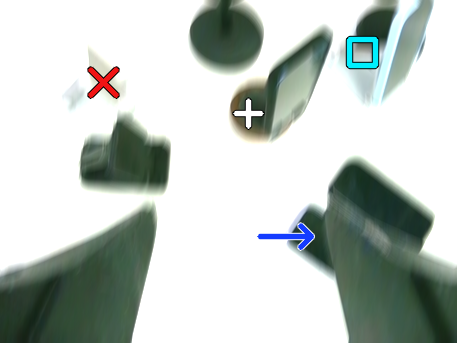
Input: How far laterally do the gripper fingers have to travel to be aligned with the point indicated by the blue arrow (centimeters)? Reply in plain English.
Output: 9.5 cm right.
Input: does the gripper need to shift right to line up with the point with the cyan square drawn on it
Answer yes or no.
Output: yes
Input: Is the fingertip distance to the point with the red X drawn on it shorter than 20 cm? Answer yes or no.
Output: no
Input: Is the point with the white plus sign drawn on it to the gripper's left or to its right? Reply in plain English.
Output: Right, I think.
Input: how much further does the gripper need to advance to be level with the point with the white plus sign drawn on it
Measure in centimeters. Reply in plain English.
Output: Roughly 26.6 cm.
